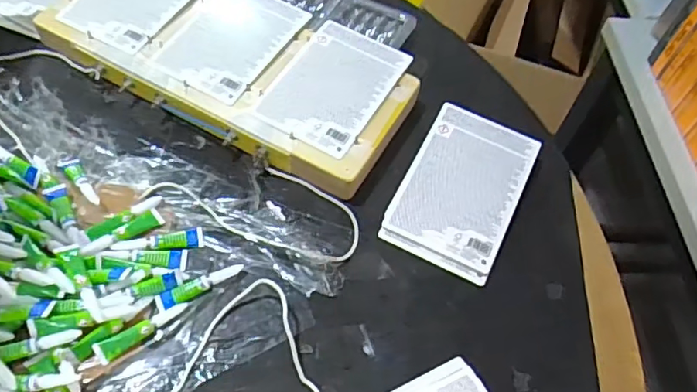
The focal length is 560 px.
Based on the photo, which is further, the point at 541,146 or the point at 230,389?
the point at 541,146

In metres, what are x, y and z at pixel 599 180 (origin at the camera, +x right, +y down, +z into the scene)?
(0.610, -0.038, 1.353)

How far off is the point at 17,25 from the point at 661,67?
799 mm

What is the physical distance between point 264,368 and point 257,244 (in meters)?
0.121

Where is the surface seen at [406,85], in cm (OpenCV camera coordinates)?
(6.6, -12.5, 62.9)

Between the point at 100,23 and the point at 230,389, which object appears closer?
the point at 230,389

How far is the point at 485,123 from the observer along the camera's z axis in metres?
0.613

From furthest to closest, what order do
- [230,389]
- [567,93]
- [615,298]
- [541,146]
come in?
1. [567,93]
2. [541,146]
3. [615,298]
4. [230,389]

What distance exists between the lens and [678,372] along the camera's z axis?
50.46 inches

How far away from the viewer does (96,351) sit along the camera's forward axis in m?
0.471

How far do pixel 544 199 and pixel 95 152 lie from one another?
481mm

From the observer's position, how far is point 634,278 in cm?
136.6

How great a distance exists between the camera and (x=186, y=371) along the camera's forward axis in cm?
47.9

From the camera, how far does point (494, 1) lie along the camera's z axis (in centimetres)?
149.5

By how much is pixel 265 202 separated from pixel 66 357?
226 millimetres

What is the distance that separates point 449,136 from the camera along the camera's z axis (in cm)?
60.6

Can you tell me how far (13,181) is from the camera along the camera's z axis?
1.812ft

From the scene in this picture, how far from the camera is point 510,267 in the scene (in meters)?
0.552

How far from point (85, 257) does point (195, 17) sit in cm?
31.1

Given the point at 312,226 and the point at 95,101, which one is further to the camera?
the point at 95,101

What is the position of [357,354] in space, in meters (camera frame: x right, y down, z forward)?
(0.008, 0.143, 0.500)

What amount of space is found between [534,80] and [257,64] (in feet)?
2.189

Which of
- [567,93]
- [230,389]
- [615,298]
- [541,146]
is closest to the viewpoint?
[230,389]
